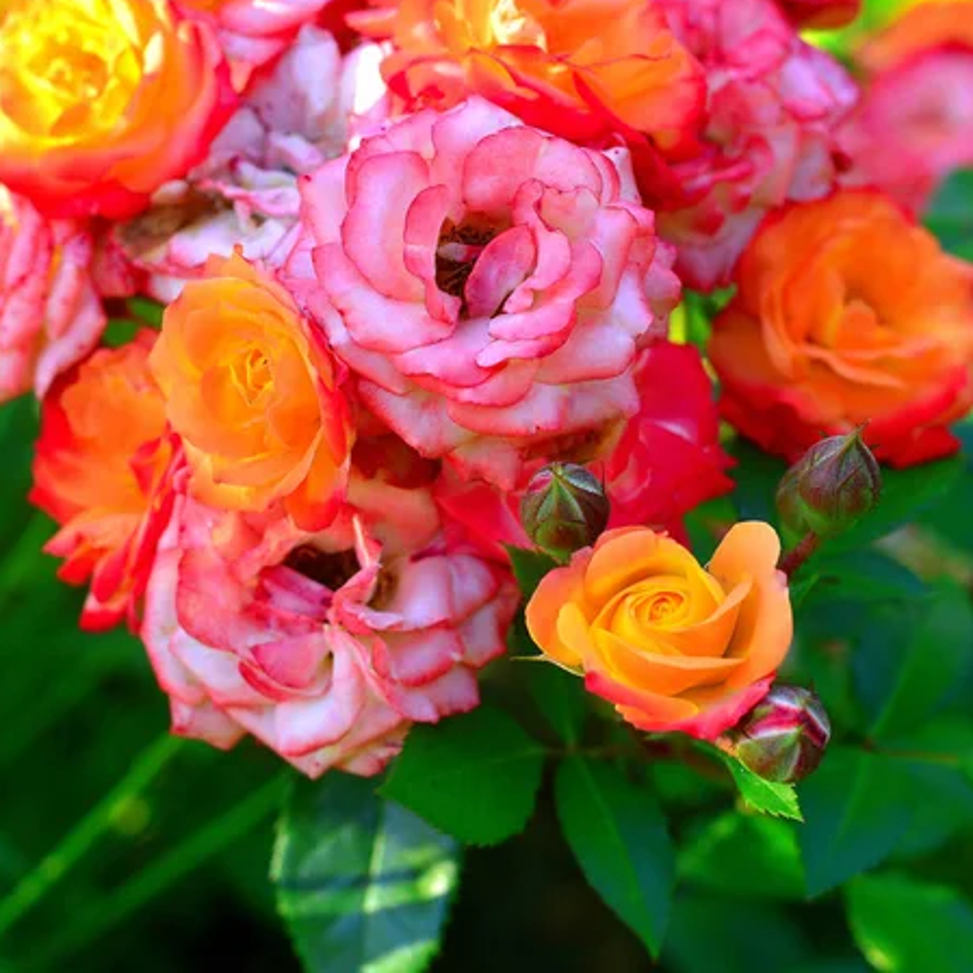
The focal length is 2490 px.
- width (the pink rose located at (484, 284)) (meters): 0.06
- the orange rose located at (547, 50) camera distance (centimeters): 41
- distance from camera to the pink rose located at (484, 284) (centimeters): 39
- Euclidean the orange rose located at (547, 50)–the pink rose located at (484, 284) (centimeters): 5
